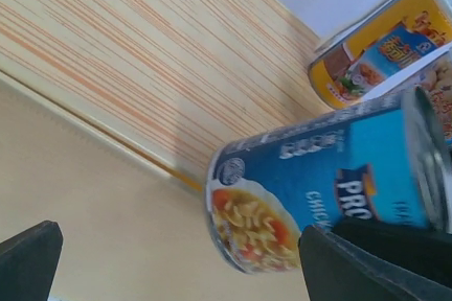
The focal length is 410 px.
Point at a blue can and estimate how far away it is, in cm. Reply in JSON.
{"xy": [373, 160], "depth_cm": 16.6}
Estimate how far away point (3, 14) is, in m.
0.223
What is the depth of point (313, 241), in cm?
13.4
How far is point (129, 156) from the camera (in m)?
0.243
